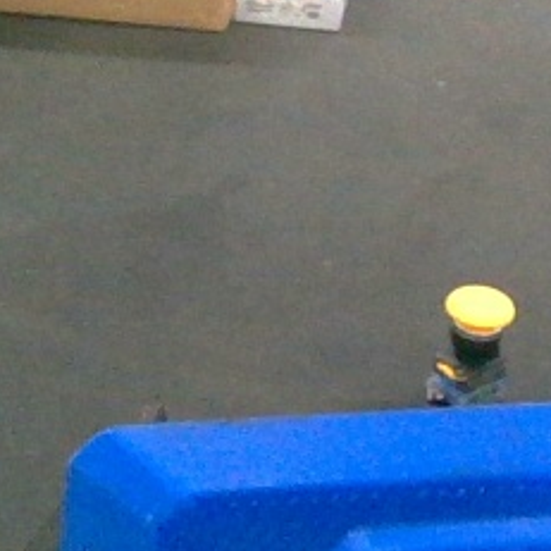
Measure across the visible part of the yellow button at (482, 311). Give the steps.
Actual size ≈ 4.0 cm
Edges: (447, 311), (514, 311)
Size in the image = 514 - 447 = 67 px
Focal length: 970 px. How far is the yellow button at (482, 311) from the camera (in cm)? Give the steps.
Depth = focal length * actual size / size in the image = 970 * 4.0 / 67 = 57.9 cm
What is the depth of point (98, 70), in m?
1.095
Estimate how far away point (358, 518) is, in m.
0.065
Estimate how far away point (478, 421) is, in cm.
7.0
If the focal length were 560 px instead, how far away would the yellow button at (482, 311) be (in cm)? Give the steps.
Depth = focal length * actual size / size in the image = 560 * 4.0 / 67 = 33.4 cm
